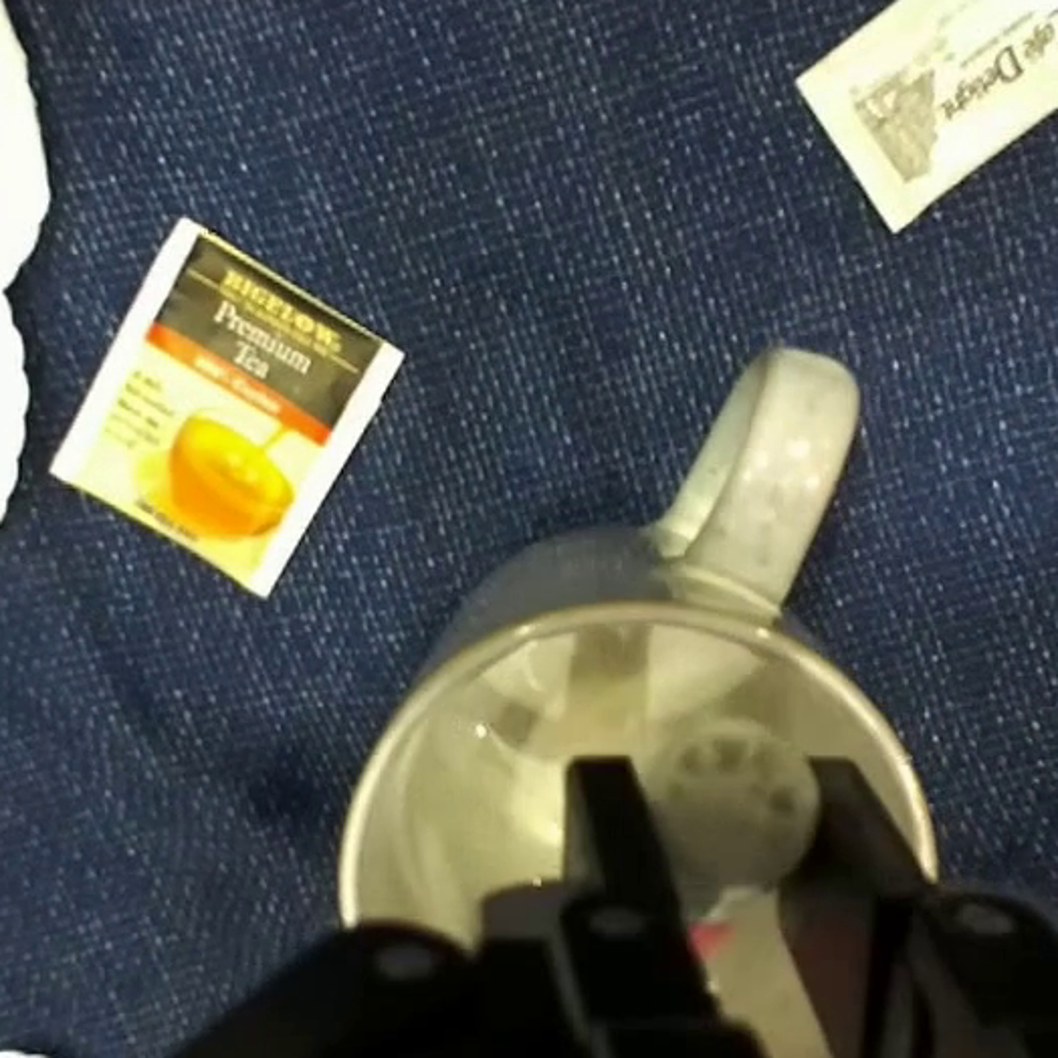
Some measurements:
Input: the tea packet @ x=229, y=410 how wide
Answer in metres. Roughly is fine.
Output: 0.06 metres
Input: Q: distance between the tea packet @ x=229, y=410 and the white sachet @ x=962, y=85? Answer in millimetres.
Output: 167 millimetres
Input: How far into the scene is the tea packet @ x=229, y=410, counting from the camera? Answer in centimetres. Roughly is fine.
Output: 33 centimetres
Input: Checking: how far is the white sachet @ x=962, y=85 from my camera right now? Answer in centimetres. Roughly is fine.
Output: 30 centimetres
